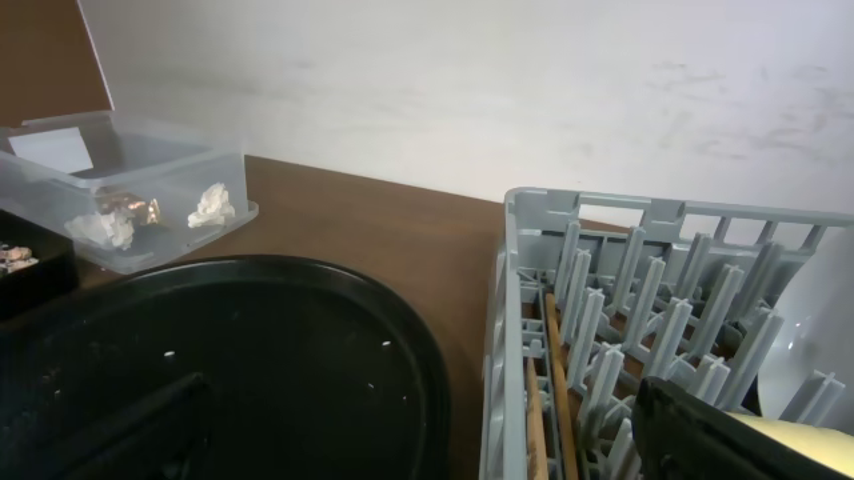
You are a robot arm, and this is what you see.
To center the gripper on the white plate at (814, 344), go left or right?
right
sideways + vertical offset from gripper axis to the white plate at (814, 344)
0.254 meters to the right, 0.108 meters down
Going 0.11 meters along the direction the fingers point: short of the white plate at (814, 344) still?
yes
